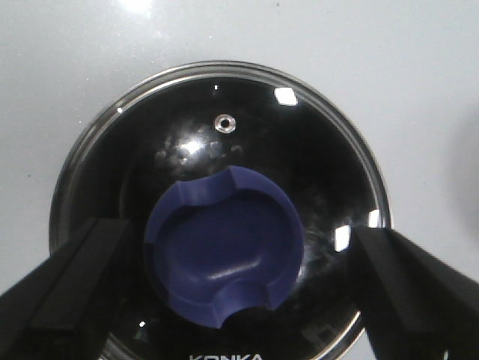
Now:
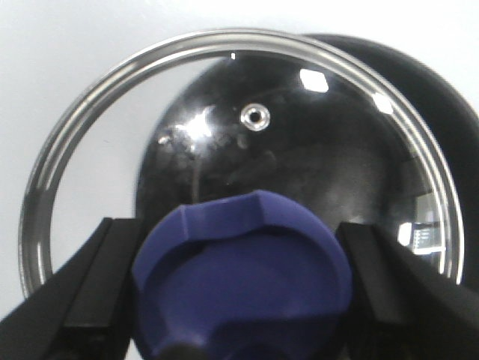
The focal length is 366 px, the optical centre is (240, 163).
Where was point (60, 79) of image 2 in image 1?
out of view
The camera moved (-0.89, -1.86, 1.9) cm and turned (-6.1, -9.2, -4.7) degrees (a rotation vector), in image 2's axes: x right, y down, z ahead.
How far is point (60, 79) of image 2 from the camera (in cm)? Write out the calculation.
Match in image 1: out of view, so can't triangulate
Depth by eye ≈ 26.8 cm
